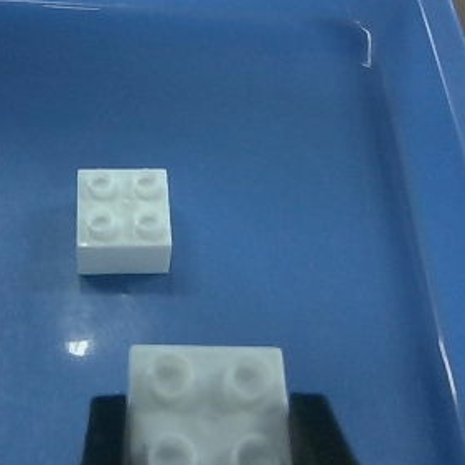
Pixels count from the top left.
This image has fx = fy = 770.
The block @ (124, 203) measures 1.2 in across.
